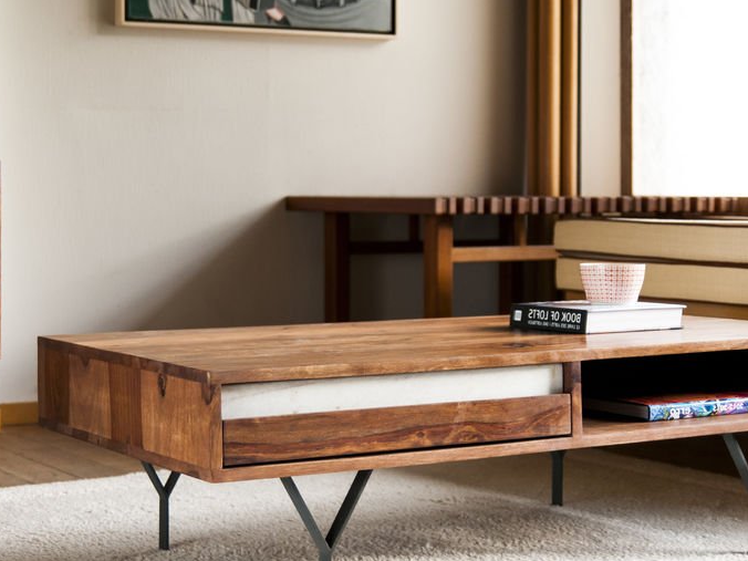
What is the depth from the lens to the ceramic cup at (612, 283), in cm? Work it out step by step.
Opposite edges: (579, 274), (645, 274)
True size parallel to the image plane ≈ 11.5 cm
Size in the image = 645 - 579 = 66 px
Focal length ≈ 1400 px
Distance = focal length * true size / size in the image = 1400 * 11.5 / 66 = 243.9 cm
